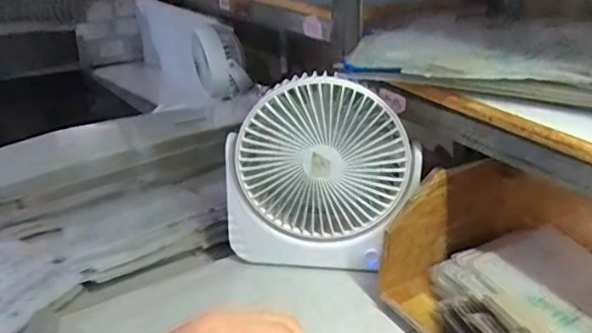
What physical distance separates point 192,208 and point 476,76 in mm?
357

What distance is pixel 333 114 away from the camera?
48.5 centimetres

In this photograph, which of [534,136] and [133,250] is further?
[133,250]

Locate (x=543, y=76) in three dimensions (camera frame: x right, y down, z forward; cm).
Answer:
(18.8, -6.8, 39.2)

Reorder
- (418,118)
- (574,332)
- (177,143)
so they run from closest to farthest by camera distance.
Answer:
(574,332) < (418,118) < (177,143)

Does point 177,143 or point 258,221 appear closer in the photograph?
point 258,221

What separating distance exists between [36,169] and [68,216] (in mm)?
77

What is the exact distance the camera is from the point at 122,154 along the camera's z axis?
2.145 ft

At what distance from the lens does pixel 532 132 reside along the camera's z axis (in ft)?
1.25

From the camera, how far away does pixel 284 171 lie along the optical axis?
52.3cm

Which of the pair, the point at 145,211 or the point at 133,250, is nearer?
the point at 133,250

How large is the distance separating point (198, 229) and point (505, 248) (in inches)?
12.81

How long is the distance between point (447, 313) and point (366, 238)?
121mm

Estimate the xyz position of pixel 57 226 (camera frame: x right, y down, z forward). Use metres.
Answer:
(-0.277, 0.070, 0.598)

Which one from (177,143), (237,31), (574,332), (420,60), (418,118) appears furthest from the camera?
(237,31)

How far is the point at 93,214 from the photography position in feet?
2.02

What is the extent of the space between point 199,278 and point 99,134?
0.917ft

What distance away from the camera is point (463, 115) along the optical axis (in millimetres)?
440

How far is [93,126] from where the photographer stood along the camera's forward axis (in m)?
0.72

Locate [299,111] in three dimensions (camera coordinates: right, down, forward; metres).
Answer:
(0.004, -0.052, 0.489)

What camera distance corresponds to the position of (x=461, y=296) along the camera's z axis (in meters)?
0.43

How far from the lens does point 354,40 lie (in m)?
0.54

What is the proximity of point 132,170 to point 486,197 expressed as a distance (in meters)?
0.43
